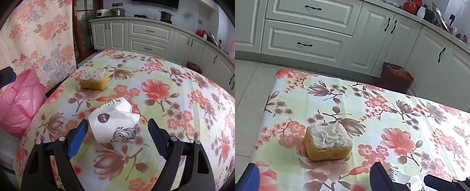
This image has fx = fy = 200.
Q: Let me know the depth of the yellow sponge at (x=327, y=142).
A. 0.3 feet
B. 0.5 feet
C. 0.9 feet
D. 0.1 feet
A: C
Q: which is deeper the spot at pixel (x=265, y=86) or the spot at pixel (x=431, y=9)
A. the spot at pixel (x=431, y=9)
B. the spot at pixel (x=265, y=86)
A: A
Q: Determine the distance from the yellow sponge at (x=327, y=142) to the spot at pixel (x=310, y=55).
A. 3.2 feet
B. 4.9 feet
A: B
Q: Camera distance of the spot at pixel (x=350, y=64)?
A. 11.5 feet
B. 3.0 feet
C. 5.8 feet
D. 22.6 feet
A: C
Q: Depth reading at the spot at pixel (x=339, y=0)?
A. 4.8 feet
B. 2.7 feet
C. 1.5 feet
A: A
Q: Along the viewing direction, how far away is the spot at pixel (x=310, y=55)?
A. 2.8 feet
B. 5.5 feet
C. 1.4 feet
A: B
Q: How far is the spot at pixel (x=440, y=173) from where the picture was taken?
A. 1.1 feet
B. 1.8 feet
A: A
